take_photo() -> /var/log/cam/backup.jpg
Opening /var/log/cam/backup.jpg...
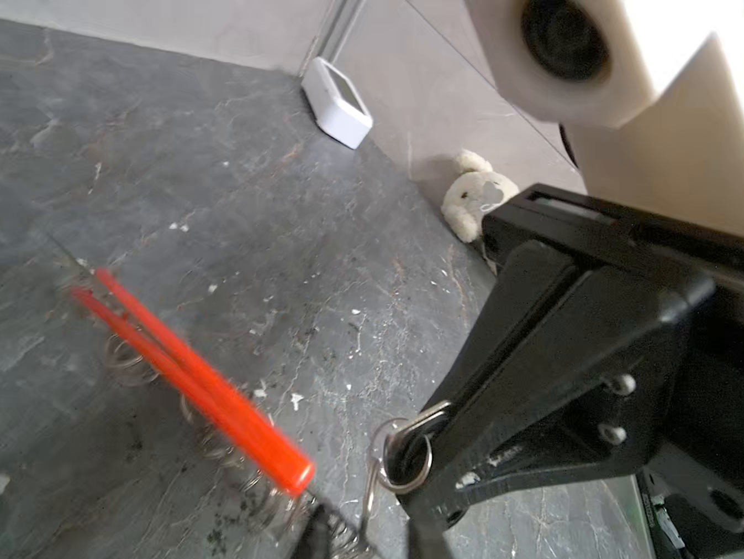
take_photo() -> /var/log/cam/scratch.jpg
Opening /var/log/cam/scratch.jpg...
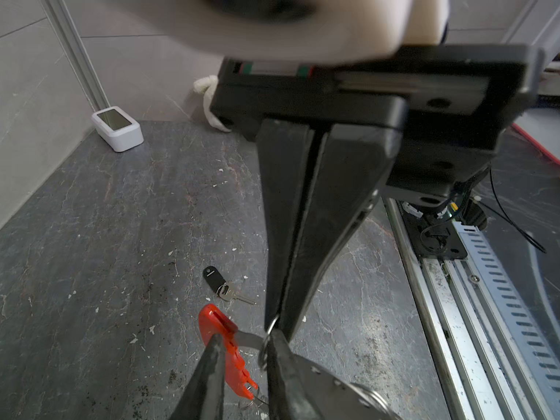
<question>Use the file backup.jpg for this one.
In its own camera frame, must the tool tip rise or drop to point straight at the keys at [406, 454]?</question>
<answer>Up</answer>
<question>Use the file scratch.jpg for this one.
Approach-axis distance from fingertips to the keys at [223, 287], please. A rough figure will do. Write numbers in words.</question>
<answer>Twenty-one centimetres</answer>
